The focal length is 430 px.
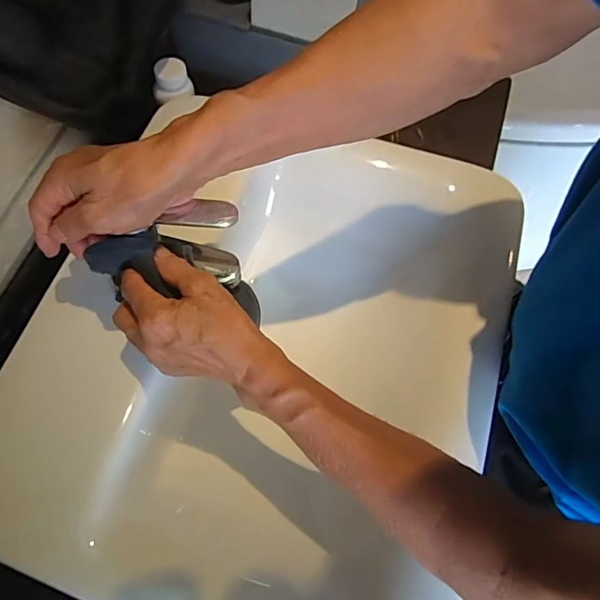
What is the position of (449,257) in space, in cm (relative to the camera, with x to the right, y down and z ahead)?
(15.8, -4.0, 50.7)

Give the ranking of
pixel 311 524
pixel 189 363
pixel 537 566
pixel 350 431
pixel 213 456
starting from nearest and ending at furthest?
pixel 537 566
pixel 350 431
pixel 189 363
pixel 311 524
pixel 213 456

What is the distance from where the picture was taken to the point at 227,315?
31.2cm

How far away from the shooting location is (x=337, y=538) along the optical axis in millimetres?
385

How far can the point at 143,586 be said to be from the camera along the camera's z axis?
30.4 centimetres

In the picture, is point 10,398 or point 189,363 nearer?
point 189,363

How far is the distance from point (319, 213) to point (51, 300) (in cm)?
33.4

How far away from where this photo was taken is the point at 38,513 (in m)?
0.32

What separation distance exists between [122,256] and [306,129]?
0.16 m

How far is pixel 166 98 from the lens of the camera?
1.875ft

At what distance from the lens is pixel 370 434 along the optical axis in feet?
0.93

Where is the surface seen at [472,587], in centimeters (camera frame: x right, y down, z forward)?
(9.4, 15.8, 22.6)

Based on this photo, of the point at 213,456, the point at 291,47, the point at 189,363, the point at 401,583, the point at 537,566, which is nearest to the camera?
the point at 537,566

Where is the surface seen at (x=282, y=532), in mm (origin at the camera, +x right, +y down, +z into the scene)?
(-17, 225, 388)

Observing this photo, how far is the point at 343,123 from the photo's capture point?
324 millimetres

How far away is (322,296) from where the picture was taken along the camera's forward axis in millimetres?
571

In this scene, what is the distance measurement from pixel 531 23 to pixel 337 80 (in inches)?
4.26

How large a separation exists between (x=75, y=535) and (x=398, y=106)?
408 mm

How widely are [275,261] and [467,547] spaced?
41.9 centimetres

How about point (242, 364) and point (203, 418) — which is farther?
point (203, 418)

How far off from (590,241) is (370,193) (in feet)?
1.06

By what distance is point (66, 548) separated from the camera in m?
0.31

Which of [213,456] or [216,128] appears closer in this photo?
[216,128]
